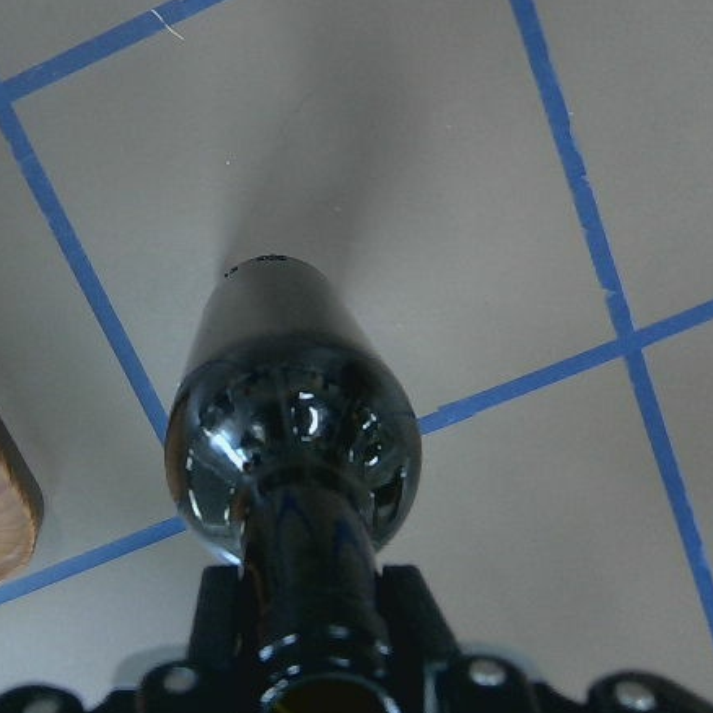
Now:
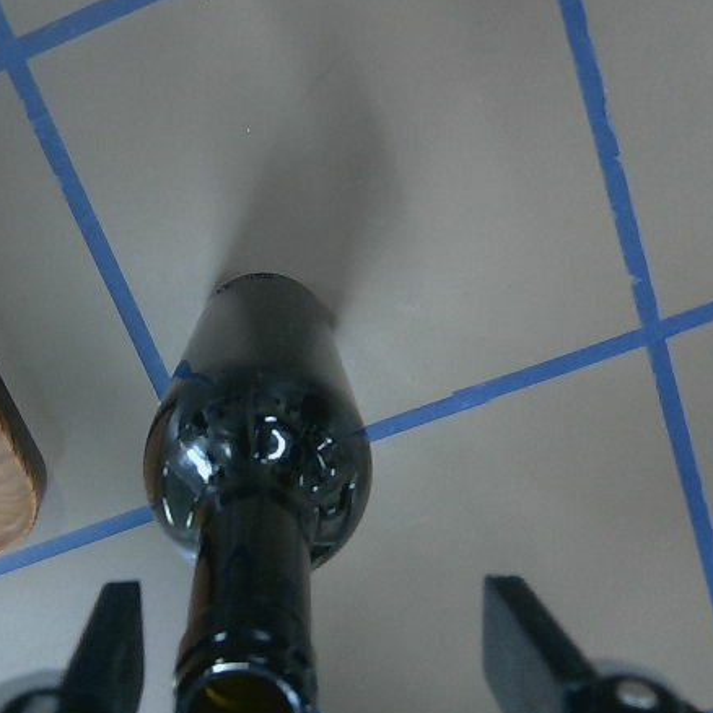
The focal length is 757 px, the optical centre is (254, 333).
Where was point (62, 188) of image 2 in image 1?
[50, 223]
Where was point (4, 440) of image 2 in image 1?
[1, 470]
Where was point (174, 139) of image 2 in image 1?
[157, 173]
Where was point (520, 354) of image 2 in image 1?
[501, 368]
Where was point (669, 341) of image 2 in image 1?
[645, 350]
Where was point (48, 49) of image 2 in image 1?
[32, 91]
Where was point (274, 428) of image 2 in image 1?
moved
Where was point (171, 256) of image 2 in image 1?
[158, 285]
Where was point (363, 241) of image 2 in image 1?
[344, 265]
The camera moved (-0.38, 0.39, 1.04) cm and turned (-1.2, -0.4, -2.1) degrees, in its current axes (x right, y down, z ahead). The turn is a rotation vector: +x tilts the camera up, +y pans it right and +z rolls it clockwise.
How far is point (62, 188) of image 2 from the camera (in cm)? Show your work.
Match in image 1: (50, 223)
Lens distortion: small
Corrected for the turn = (50, 223) rotated by (1.2, 0.4, 2.1) degrees = (59, 200)
Disparity in y = 200 - 188 = 12 px
Pixels from centre = 200 - 333 = -133 px
Depth = (focal length · move down - pixels from centre · move ahead) / disparity = (757 · 0.39 - (-133) · 1.04) / 12 = (295.23 - (-138.32)) / 12 = 433.55 / 12 = 36.1 cm
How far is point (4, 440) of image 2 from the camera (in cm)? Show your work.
Match in image 1: (1, 470)
Lens distortion: small
Corrected for the turn = (1, 470) rotated by (1.2, 0.4, 2.1) degrees = (3, 444)
Disparity in y = 444 - 440 = 4 px, too small to triangulate
Depth by eye ≈ 40.2 cm
